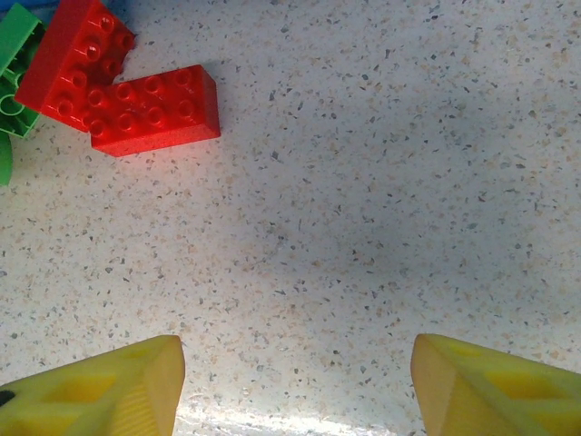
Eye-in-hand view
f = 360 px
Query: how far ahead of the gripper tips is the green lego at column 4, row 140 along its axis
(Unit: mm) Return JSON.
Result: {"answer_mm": 133}
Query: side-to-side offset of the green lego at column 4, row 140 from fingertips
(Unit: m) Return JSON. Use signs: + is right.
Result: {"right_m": -0.167}
